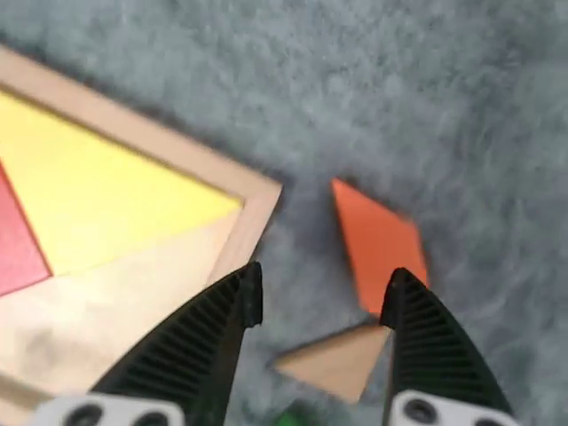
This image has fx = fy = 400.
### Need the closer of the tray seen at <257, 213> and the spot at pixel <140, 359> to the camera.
It's the spot at pixel <140, 359>.

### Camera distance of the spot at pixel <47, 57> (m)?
I'd say 0.141 m.

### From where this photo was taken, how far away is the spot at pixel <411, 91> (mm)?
About 149 mm.

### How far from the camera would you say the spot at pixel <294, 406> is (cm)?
Roughly 16.6 cm from the viewpoint.

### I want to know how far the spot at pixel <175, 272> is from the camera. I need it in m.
I'd say 0.148 m.

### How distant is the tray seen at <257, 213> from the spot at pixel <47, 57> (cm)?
Roughly 9.2 cm.

